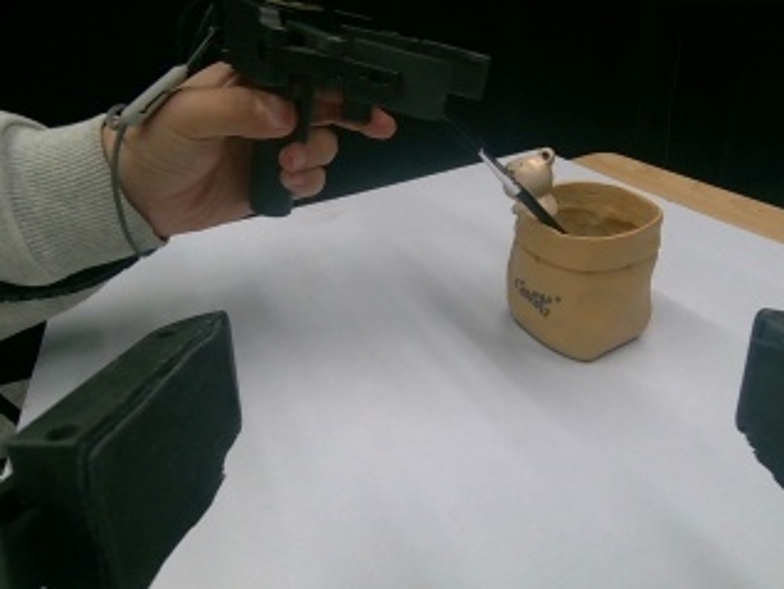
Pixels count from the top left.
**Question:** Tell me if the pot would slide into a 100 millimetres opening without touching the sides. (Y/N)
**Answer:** Y

